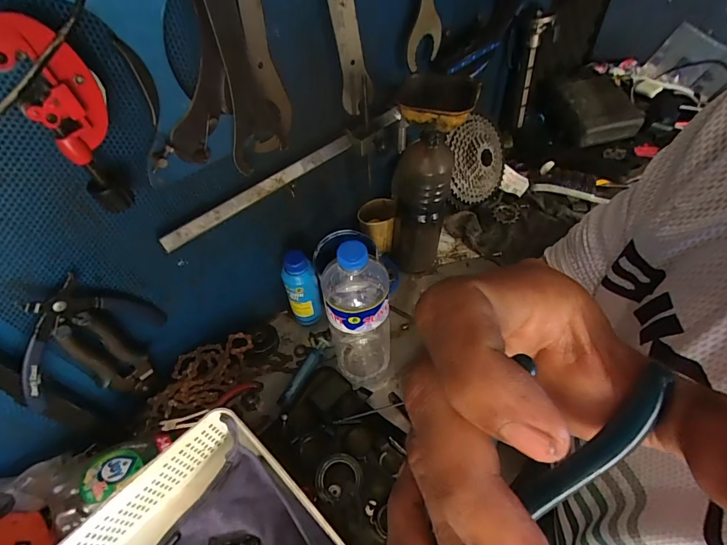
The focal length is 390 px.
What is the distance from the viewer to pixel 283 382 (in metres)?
0.597

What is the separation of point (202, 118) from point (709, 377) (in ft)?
1.424

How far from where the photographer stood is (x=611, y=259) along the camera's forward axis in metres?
0.299

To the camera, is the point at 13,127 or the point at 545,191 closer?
the point at 13,127

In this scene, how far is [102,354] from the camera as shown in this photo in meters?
0.447

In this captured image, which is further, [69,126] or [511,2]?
[511,2]

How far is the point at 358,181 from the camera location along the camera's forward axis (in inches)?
23.42

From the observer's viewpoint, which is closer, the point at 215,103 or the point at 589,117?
the point at 215,103

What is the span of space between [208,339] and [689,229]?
1.845 feet

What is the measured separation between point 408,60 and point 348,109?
0.125 meters

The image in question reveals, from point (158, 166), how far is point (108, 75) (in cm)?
7.9

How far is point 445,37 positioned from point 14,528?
83.9 centimetres

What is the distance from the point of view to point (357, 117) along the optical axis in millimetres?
536

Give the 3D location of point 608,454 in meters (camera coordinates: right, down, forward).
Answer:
(0.080, 0.060, 0.128)

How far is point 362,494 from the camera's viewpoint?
49.1 centimetres

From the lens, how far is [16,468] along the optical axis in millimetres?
464

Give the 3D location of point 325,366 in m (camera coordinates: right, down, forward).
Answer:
(-0.059, 0.146, 0.606)

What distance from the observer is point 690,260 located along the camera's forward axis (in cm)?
23.0

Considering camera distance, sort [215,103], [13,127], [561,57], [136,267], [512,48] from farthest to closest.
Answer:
1. [561,57]
2. [512,48]
3. [136,267]
4. [215,103]
5. [13,127]

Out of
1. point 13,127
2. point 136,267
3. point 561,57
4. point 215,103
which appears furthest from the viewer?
point 561,57

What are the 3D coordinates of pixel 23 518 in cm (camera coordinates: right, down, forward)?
(-40.7, 29.5, 47.0)

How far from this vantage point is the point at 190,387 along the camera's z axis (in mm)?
548

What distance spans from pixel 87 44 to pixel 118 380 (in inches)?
14.71
